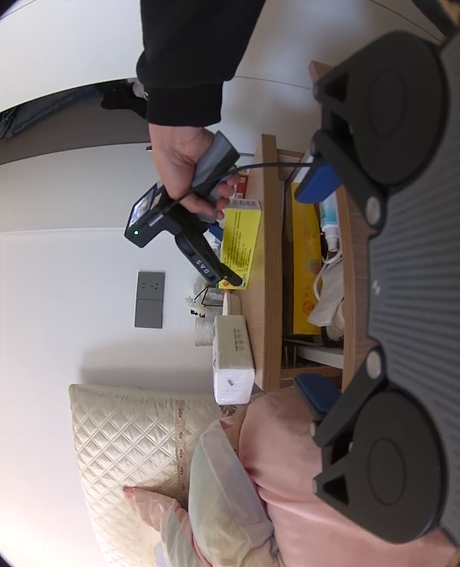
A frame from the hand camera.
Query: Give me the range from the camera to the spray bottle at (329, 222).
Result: 38.6 centimetres
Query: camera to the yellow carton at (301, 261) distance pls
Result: 40.8 centimetres
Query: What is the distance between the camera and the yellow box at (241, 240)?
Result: 41.6 centimetres
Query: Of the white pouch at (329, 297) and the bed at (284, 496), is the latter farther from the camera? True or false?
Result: false
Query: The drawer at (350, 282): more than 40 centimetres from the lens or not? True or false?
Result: false
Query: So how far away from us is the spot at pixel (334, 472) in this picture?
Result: 6.6 centimetres
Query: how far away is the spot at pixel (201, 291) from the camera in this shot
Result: 71.9 centimetres
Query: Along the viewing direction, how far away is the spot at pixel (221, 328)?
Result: 44.0 centimetres
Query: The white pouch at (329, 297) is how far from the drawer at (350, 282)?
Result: 17.8 centimetres
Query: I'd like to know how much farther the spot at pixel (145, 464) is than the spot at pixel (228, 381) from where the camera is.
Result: 17.6 centimetres
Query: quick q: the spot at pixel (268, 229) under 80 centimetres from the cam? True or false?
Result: true
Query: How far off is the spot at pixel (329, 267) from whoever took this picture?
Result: 38.7 centimetres
